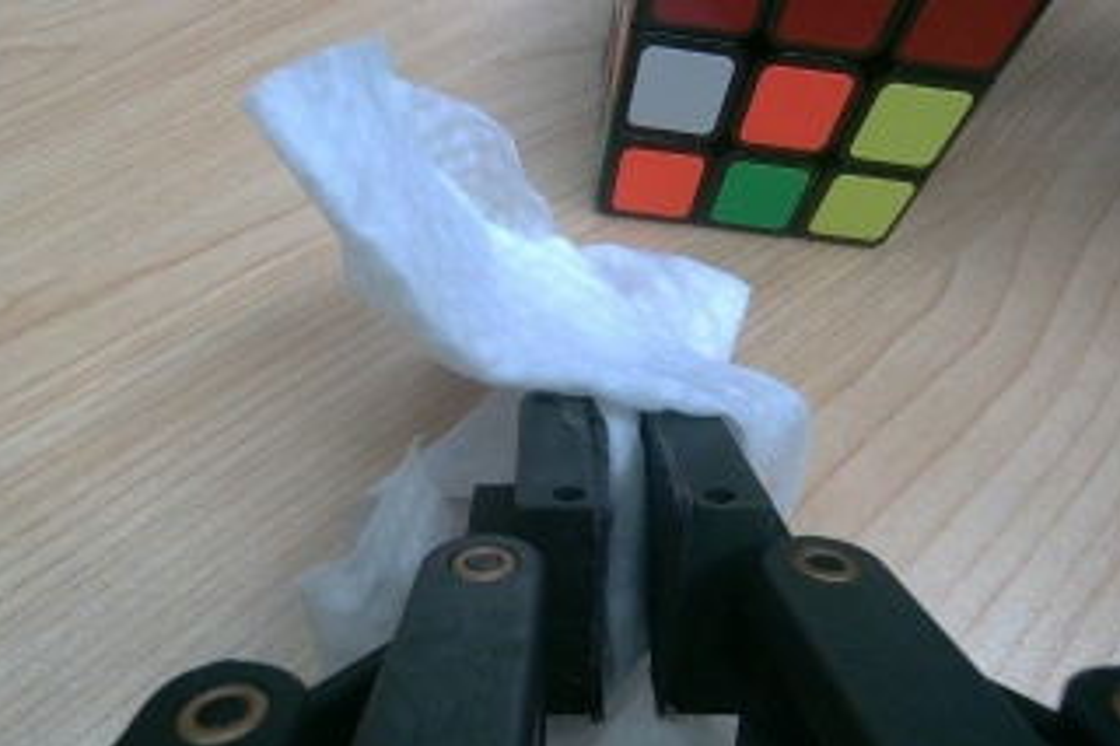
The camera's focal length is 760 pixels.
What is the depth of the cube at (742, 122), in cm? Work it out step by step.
True size ≈ 5.7 cm
Opposite edges: (603, 122), (967, 122)
Size in pixels = 967 - 603 = 364 px
Distance = focal length × true size / size in pixels = 760 × 5.7 / 364 = 11.9 cm
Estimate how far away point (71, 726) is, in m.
0.095
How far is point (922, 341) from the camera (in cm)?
13.6
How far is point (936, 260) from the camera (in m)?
0.145
